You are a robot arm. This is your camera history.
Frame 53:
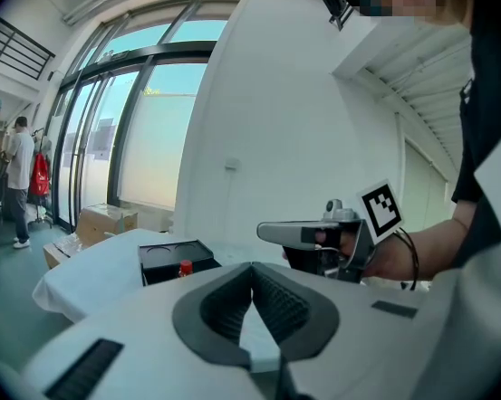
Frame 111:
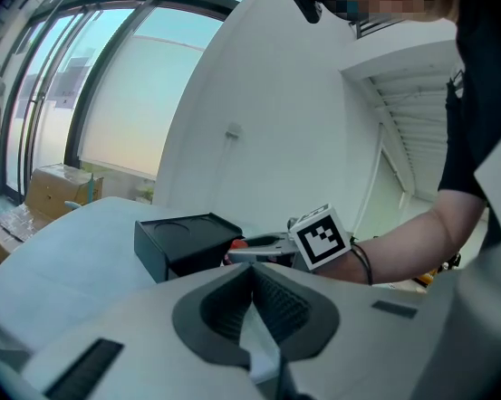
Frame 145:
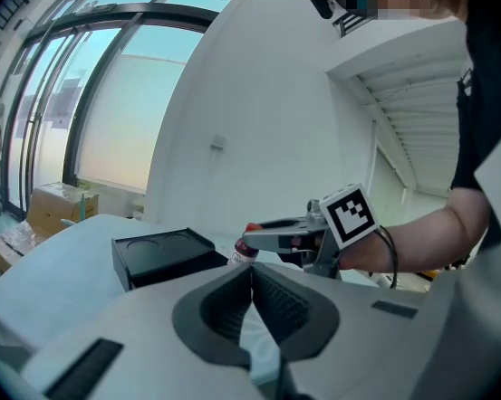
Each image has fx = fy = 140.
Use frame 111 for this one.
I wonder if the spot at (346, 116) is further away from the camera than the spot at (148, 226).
yes
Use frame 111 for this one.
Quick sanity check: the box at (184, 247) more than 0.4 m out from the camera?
no
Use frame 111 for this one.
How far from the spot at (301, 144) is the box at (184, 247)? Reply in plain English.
Taking depth into account, the box at (184, 247) and the spot at (301, 144) are 1.072 m apart.
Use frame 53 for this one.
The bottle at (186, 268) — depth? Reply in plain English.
Relative to the camera, the bottle at (186, 268) sits at a depth of 0.322 m.
